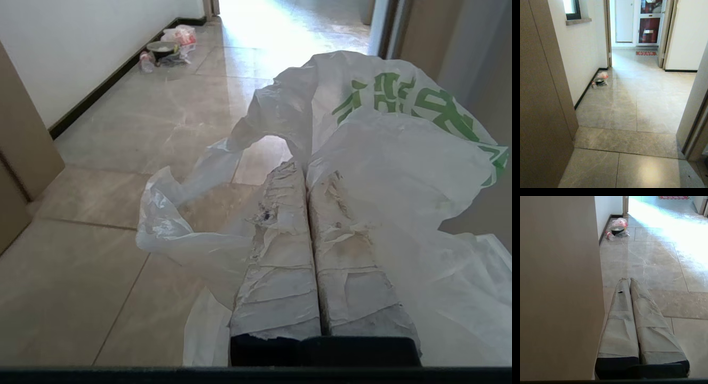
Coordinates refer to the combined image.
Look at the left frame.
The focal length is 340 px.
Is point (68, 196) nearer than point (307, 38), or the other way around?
point (68, 196)

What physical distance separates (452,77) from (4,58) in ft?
3.727

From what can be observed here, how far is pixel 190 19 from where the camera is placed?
95.50 inches

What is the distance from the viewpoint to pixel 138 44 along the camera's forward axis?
77.89 inches

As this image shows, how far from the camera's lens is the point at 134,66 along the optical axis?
1.932 meters

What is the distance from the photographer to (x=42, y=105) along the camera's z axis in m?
1.358

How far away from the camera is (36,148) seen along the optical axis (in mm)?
1129

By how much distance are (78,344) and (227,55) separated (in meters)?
1.685

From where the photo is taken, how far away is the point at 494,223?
1.534 feet

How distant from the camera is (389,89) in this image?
197 millimetres

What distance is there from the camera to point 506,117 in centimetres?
45.9

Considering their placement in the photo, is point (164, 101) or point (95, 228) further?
point (164, 101)

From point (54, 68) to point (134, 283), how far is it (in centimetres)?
99.7

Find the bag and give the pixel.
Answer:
[400,155]

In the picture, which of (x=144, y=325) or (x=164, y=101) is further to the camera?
(x=164, y=101)

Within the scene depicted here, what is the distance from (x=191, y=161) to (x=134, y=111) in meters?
0.470

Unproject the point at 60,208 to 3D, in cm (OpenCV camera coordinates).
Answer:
(-61.8, 5.3, 112.0)

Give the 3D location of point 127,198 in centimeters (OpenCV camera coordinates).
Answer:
(-42.0, 2.0, 115.0)
